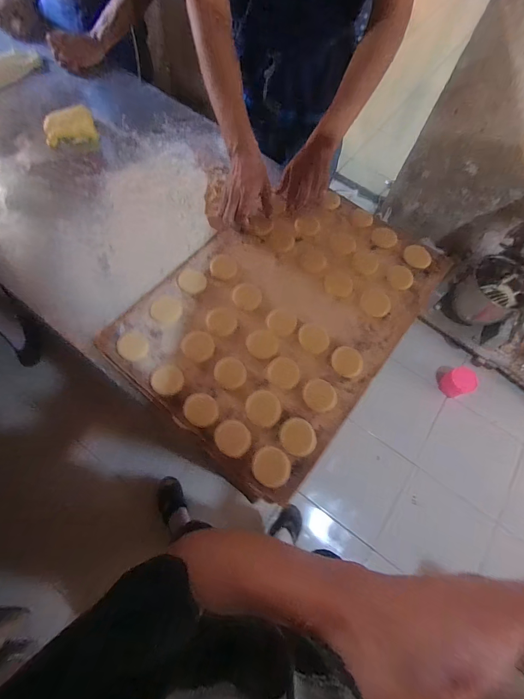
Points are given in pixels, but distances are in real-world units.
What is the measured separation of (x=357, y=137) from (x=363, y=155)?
0.115 meters

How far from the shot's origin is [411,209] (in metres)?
1.778

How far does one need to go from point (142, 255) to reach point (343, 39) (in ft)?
2.064

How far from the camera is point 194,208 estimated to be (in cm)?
69.9

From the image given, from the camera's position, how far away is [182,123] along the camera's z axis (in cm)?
81.2

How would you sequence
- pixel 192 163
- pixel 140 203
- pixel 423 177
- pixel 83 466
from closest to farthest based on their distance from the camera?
pixel 140 203
pixel 192 163
pixel 83 466
pixel 423 177

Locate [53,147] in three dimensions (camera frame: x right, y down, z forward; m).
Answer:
(-0.491, -0.475, 0.743)

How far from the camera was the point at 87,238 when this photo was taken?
649 millimetres

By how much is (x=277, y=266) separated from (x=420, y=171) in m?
1.482

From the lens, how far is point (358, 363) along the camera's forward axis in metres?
0.566

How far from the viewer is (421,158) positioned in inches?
63.18

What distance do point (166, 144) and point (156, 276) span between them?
39.7cm

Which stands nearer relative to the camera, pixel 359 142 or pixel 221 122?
pixel 221 122

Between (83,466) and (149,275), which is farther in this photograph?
(83,466)

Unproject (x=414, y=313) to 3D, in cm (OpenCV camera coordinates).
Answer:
(29.9, -7.1, 61.8)

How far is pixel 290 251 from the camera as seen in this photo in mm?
663

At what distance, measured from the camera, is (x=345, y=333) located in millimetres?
589

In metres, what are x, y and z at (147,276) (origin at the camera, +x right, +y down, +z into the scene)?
(-0.234, -0.148, 0.642)

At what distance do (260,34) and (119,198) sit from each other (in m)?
0.476

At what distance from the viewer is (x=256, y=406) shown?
1.706 feet

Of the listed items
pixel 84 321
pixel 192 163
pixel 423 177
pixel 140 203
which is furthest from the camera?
pixel 423 177

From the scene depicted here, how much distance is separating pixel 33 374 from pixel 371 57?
1611mm

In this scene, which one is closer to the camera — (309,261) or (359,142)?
(309,261)
